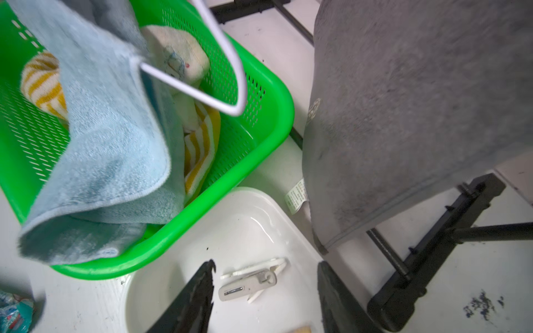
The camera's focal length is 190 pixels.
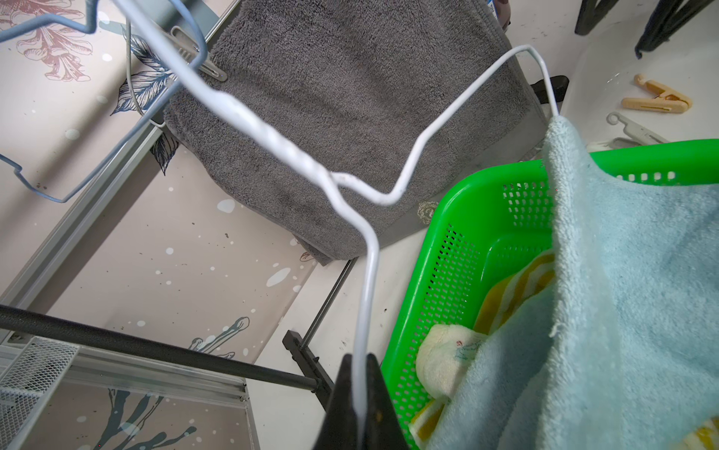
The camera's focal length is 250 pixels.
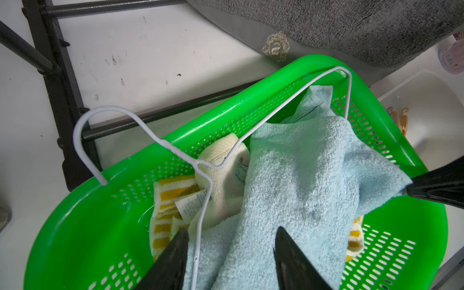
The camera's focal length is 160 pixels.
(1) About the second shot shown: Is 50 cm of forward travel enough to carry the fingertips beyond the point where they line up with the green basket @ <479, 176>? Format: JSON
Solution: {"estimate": true}
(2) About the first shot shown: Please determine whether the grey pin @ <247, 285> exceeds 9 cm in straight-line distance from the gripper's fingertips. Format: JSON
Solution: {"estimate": true}
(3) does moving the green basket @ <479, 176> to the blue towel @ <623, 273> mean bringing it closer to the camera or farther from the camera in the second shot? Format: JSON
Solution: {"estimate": "closer"}
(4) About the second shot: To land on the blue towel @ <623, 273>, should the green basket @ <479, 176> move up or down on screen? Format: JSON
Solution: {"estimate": "down"}
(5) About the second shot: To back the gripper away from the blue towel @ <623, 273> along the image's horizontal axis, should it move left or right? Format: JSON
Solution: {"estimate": "left"}
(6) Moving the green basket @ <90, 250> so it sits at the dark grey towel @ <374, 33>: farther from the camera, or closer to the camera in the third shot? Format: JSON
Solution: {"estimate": "farther"}
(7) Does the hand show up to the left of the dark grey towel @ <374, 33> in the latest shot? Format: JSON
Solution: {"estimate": true}
